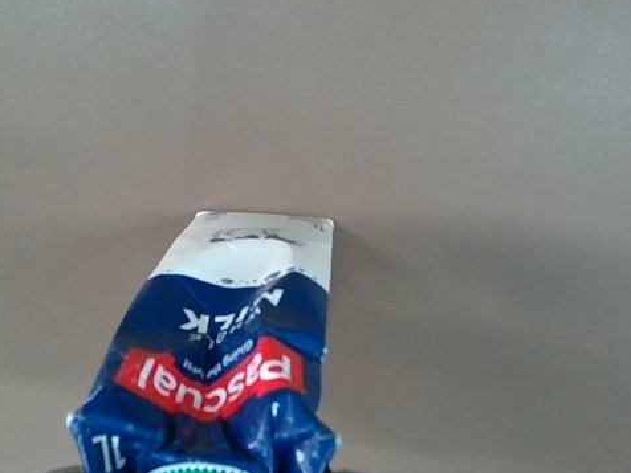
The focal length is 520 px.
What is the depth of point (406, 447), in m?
0.307
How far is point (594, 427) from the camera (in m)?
0.295
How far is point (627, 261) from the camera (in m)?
0.265
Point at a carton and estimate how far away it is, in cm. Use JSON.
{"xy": [220, 366], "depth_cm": 12.9}
